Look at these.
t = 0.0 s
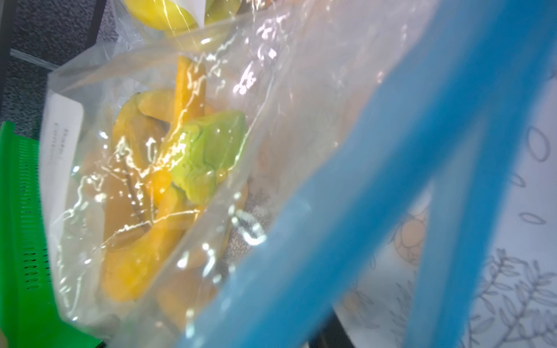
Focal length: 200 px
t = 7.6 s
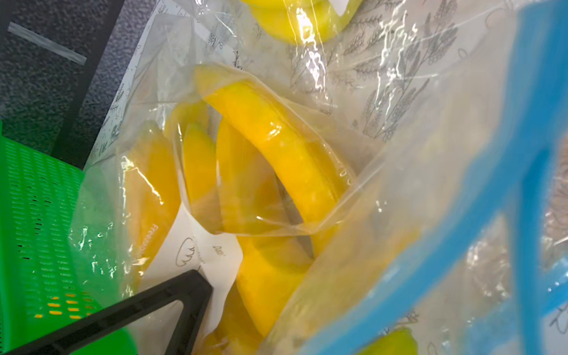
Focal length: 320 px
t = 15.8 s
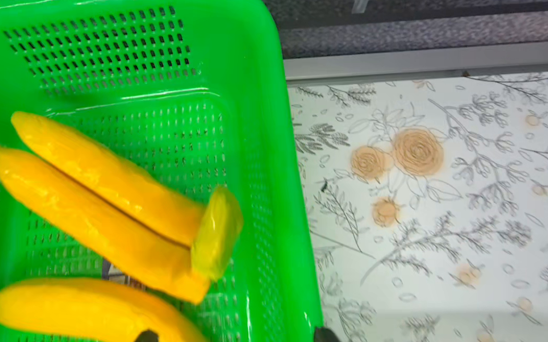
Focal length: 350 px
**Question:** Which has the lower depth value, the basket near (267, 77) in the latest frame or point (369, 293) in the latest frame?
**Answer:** the basket near (267, 77) in the latest frame

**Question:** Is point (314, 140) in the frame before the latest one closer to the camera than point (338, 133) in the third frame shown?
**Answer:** yes

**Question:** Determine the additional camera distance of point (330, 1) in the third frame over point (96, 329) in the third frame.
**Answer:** 6.5cm

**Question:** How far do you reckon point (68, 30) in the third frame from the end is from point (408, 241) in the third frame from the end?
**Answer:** 55.5cm

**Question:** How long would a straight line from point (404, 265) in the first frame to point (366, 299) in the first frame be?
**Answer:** 2.6cm

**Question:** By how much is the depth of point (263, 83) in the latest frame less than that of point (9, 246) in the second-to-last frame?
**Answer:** 6.1cm

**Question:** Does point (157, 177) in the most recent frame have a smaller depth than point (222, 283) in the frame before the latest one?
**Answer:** no

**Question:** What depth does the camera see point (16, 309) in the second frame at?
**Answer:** 22.3cm

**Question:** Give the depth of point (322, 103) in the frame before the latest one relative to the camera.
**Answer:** 20.4cm

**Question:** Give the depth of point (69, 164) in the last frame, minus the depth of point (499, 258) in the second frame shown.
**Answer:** 11.2cm

